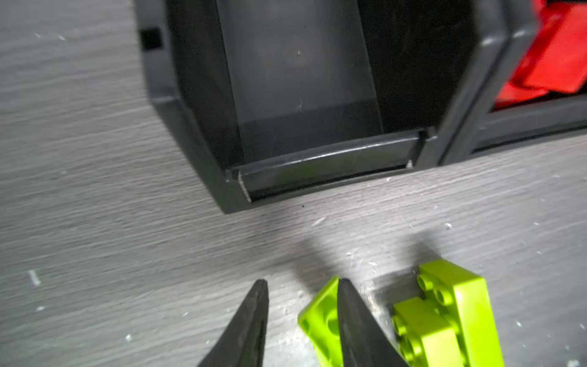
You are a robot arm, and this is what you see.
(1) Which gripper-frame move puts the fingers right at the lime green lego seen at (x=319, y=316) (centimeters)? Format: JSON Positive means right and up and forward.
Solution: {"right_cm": 1.1, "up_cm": -2.3, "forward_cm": 0.4}
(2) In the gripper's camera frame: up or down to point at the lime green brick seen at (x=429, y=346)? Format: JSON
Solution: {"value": "down"}
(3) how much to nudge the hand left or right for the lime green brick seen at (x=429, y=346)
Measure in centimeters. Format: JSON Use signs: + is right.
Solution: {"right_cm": 7.0}
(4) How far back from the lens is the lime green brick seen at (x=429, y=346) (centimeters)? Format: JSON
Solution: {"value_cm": 11.0}
